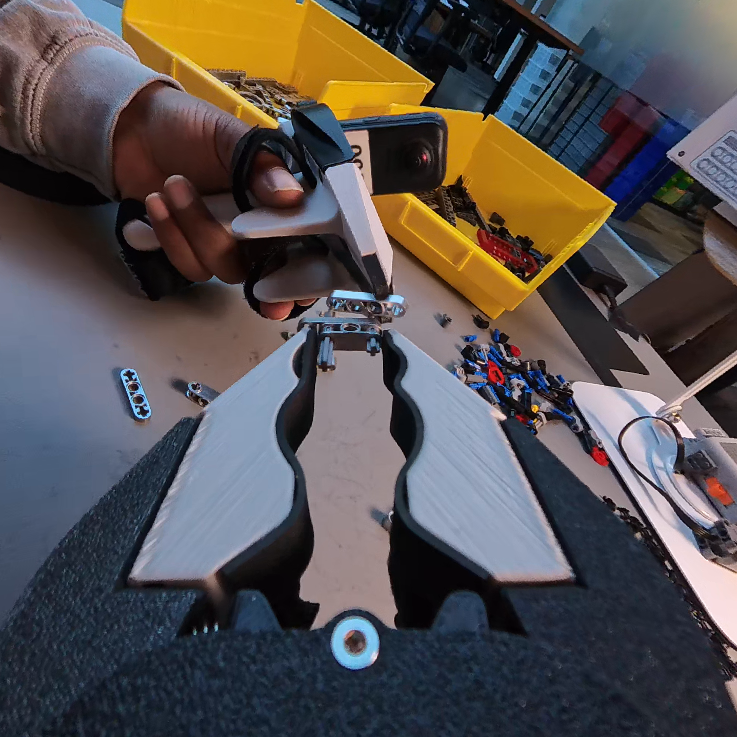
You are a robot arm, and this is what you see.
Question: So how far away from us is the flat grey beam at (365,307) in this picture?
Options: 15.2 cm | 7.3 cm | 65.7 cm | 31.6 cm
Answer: 15.2 cm

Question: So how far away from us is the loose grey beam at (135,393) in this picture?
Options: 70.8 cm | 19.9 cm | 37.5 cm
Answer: 19.9 cm

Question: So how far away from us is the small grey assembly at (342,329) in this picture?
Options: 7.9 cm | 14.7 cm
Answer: 14.7 cm

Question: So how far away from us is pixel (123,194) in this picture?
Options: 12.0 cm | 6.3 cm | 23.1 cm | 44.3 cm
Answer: 23.1 cm

